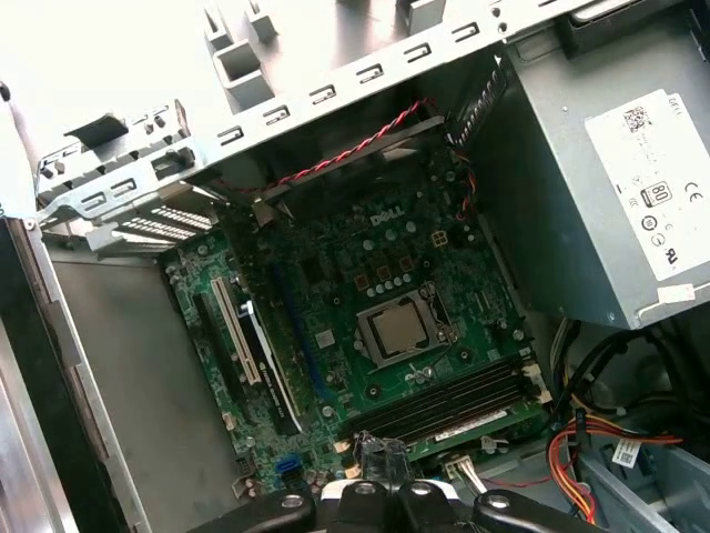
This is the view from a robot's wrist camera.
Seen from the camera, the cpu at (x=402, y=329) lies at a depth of 335 mm.
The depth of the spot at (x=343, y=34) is 360 mm.
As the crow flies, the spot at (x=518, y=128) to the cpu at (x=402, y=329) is 169 mm.
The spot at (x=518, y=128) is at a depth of 222 mm.
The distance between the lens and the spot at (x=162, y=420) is 279 mm.
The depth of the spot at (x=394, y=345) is 334 mm.
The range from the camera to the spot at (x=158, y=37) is 377 mm.
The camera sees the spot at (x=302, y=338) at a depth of 345 mm.
